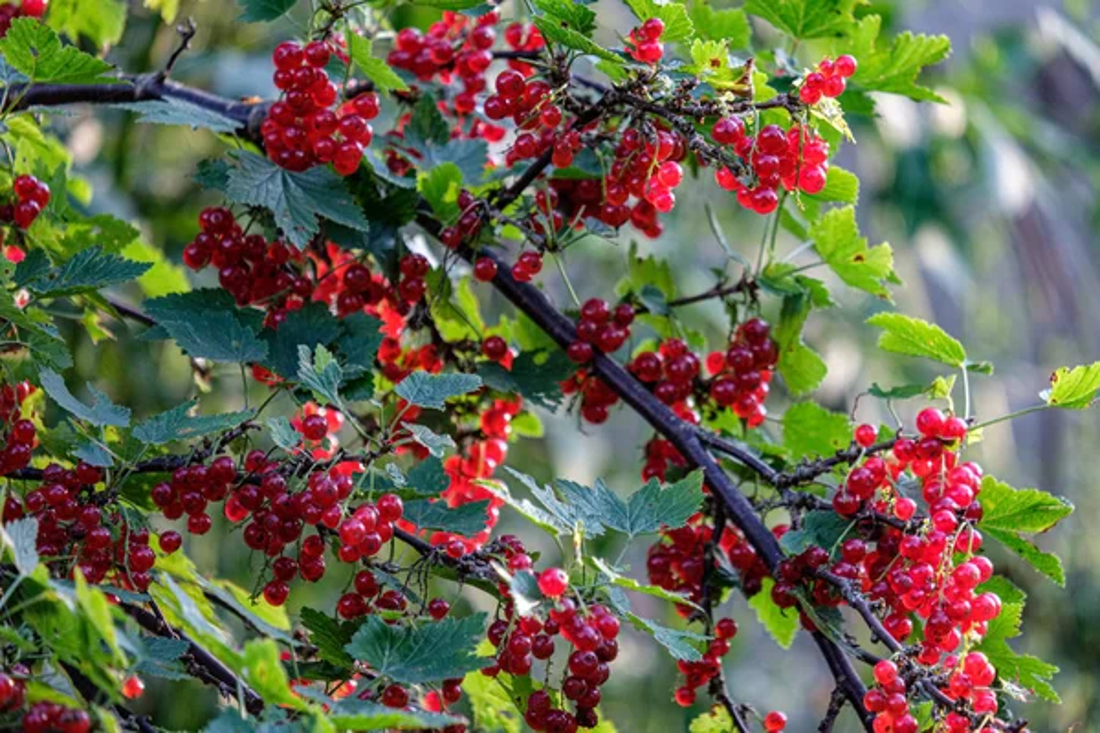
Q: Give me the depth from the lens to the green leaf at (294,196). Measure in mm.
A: 590 mm.
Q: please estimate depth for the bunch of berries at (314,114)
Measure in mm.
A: 595 mm.
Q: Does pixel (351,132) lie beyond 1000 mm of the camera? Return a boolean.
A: False
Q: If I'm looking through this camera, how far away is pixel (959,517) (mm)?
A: 547 mm.
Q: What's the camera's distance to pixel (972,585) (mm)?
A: 534 mm.
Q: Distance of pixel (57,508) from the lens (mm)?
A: 523 mm.
